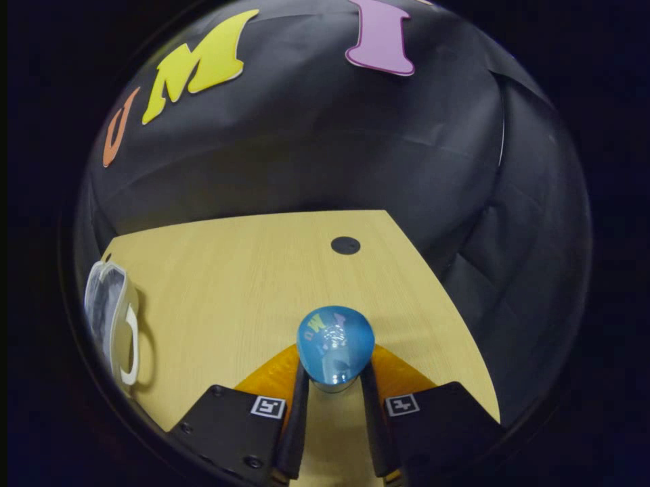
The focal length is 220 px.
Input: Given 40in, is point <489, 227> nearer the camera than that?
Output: Yes
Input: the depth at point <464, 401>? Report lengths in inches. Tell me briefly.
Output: Estimated at 2.2in.
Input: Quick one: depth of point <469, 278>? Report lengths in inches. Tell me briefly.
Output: Maybe 27.1in.
